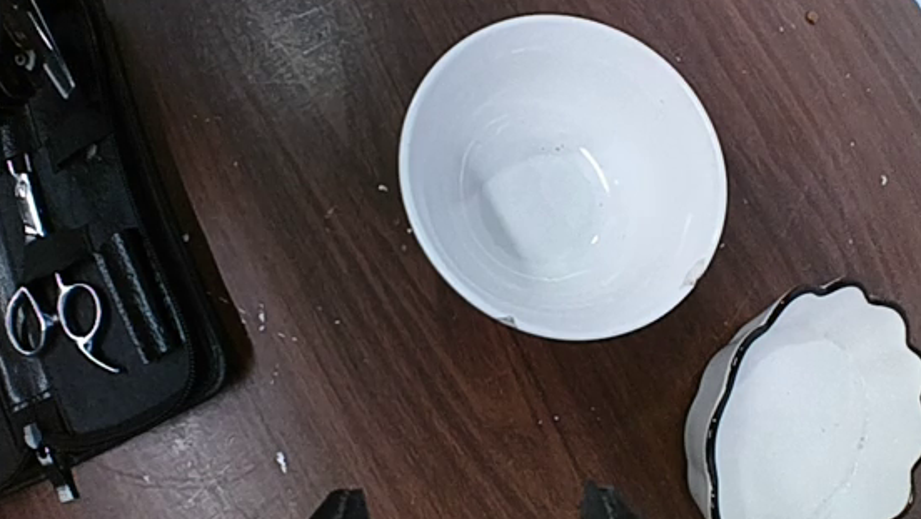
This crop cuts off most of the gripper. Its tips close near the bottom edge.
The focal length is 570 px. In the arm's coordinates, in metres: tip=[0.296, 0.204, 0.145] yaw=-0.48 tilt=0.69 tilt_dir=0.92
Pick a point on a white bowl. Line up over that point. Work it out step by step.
White bowl: pixel (563, 162)
Spot straight below the gripper: (430, 433)
Gap right in the image ≈ 0.057 m
Gap up in the image ≈ 0.113 m
Image right, in the arm's axes = (cos(yaw), sin(yaw)) = (cos(-0.48), sin(-0.48)) = (0.887, -0.462)
Image up, in the arm's axes = (-sin(yaw), cos(yaw)) = (0.462, 0.887)
Move = gap right · image right + gap up · image up = 0.057 · (0.887, -0.462) + 0.113 · (0.462, 0.887) = (0.103, 0.074) m
Target = tip + move = (0.296, 0.204) + (0.103, 0.074) = (0.399, 0.278) m
Distance to move = √(0.103² + 0.074²) = 0.127 m
Lined up already (within 0.02 m)? 0.127 ≥ 0.02, so no
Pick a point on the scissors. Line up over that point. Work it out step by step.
Scissors: pixel (20, 301)
Spot straight below the gripper: (430, 433)
Gap right in the image ≈ -0.188 m
Gap up in the image ≈ 0.047 m
Image right, in the arm's axes = (cos(yaw), sin(yaw)) = (cos(-0.48), sin(-0.48)) = (0.887, -0.462)
Image up, in the arm's axes = (-sin(yaw), cos(yaw)) = (0.462, 0.887)
Move = gap right · image right + gap up · image up = -0.188 · (0.887, -0.462) + 0.047 · (0.462, 0.887) = (-0.145, 0.129) m
Target = tip + move = (0.296, 0.204) + (-0.145, 0.129) = (0.151, 0.333) m
Distance to move = √((-0.145)² + 0.129²) = 0.194 m
Lined up already (within 0.02 m)? 0.194 ≥ 0.02, so no
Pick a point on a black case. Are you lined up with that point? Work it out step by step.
Black case: pixel (114, 237)
Spot straight below the gripper: (430, 433)
Gap right in the image ≈ -0.134 m
Gap up in the image ≈ 0.076 m
Image right, in the arm's axes = (cos(yaw), sin(yaw)) = (cos(-0.48), sin(-0.48)) = (0.887, -0.462)
Image up, in the arm's axes = (-sin(yaw), cos(yaw)) = (0.462, 0.887)
Move = gap right · image right + gap up · image up = -0.134 · (0.887, -0.462) + 0.076 · (0.462, 0.887) = (-0.084, 0.129) m
Target = tip + move = (0.296, 0.204) + (-0.084, 0.129) = (0.212, 0.333) m
Distance to move = √((-0.084)² + 0.129²) = 0.154 m
Lined up (within 0.02 m)? 0.154 ≥ 0.02, so no
